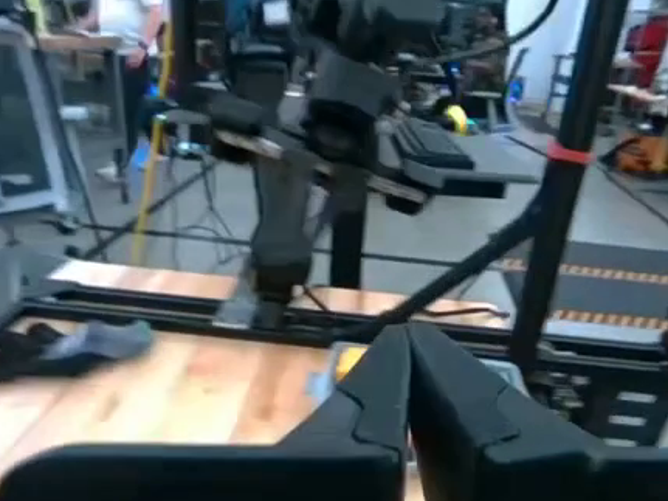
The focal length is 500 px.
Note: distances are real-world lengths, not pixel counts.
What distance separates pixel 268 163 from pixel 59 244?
2.497m

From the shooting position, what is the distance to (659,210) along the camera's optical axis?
376.6cm

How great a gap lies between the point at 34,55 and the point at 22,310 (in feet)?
5.313

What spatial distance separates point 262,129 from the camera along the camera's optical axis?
387 millimetres

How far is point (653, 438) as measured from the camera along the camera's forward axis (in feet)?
2.348

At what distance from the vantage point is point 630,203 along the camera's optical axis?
3928 mm

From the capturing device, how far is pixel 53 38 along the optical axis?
98.33 inches

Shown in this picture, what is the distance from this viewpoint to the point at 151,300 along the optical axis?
2.629 feet

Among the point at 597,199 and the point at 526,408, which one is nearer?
the point at 526,408

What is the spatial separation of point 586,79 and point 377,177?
31.9 centimetres

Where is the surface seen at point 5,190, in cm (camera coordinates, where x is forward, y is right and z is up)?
(205.7, -129.5, 23.8)

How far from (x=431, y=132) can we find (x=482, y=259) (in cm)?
70.3

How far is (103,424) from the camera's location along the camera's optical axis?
58.4cm

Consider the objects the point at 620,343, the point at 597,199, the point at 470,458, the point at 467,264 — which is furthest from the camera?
the point at 597,199

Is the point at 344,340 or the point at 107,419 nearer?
the point at 107,419

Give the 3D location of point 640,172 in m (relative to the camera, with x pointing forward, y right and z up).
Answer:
(4.475, 2.848, 0.720)

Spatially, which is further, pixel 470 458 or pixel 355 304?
pixel 355 304

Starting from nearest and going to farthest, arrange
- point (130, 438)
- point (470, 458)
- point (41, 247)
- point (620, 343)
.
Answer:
point (470, 458) < point (130, 438) < point (620, 343) < point (41, 247)

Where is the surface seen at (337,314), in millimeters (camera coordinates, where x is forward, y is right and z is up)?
(786, 6, -99)

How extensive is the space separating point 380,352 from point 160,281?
842 millimetres

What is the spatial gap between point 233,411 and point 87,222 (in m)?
2.464

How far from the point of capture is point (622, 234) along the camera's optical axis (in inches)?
128.59

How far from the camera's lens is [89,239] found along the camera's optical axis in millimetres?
2619
